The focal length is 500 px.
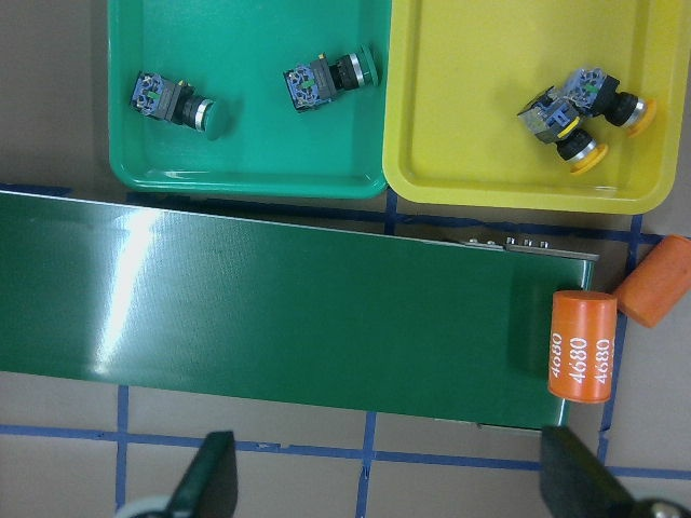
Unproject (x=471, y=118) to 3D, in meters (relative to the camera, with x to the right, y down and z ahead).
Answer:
(0.114, -0.131, 0.465)

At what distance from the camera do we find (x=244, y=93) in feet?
1.511

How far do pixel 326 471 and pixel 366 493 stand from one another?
47 mm

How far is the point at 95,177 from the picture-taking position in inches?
18.47

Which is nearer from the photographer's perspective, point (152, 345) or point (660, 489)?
point (152, 345)

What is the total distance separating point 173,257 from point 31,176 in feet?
0.599

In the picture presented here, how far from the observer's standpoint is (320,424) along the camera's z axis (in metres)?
0.501

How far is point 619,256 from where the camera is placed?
48.7cm

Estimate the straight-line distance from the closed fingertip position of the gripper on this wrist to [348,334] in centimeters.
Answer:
25.6

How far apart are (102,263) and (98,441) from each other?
20.9 centimetres

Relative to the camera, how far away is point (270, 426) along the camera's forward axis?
1.642ft

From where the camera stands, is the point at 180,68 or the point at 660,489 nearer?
the point at 180,68

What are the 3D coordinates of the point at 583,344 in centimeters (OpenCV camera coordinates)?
(18.4, 6.7, 39.1)

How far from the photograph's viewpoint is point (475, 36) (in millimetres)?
456

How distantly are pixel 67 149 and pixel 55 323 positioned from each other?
6.52 inches

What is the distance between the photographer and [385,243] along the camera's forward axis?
0.407m

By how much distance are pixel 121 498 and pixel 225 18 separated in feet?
1.571

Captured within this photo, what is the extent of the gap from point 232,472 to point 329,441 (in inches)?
15.00

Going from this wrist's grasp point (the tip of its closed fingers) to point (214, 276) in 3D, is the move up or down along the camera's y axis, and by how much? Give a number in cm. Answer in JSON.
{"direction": "up", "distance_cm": 4.3}

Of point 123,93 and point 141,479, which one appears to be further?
point 141,479

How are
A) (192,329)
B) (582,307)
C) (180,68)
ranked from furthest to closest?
(180,68) → (192,329) → (582,307)

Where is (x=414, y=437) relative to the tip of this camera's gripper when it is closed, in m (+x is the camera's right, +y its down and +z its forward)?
(0.055, 0.121, 0.343)

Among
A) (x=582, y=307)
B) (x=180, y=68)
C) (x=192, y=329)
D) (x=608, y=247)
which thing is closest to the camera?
(x=582, y=307)

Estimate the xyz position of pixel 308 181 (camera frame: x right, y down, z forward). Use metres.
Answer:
(-0.036, -0.071, 0.458)

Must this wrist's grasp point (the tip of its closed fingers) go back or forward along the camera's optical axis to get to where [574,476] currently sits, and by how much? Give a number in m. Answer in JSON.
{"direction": "back", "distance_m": 0.037}

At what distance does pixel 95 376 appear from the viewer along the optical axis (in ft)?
1.369

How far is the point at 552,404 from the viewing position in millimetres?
426
